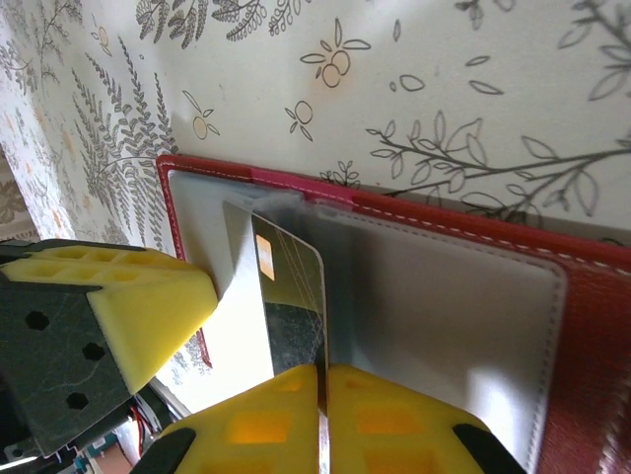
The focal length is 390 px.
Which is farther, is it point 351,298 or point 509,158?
point 351,298

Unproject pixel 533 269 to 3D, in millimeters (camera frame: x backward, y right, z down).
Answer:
(-64, 36, 5)

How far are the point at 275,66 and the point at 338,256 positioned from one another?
50mm

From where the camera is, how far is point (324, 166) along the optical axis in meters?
0.10

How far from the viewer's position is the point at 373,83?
0.257ft

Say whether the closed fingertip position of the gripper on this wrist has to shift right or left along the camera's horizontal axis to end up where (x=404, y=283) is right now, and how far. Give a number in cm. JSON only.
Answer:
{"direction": "right", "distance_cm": 1.8}

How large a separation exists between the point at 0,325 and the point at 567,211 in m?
0.14

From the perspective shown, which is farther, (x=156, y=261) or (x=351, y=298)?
(x=156, y=261)

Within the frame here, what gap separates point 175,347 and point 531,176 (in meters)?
0.12

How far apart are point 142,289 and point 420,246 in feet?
0.29

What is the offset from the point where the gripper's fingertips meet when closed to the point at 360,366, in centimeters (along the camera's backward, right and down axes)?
(-1.1, 1.0, 0.0)

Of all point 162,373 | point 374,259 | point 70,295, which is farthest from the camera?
point 162,373

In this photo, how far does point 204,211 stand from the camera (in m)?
0.13

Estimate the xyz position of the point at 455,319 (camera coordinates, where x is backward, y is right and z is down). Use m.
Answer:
(-0.078, 0.028, 0.017)

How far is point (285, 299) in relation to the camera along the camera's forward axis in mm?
106

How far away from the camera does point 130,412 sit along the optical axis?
1.278ft

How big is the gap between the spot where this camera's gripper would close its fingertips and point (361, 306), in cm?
2.1

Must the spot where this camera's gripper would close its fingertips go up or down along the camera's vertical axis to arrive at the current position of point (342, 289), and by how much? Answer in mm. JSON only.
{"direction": "up", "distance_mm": 22}

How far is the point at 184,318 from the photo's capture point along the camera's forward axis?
0.434ft

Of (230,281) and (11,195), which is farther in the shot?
(11,195)

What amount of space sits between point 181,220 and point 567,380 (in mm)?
129

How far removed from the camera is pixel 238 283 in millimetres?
130

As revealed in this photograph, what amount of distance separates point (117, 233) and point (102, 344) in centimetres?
15.4

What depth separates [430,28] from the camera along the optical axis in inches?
2.62

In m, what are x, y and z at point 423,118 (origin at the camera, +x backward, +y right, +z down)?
(-0.073, 0.020, -0.023)

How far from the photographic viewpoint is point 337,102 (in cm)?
8.7

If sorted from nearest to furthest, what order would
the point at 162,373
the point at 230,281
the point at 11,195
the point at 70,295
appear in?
the point at 70,295 < the point at 230,281 < the point at 162,373 < the point at 11,195
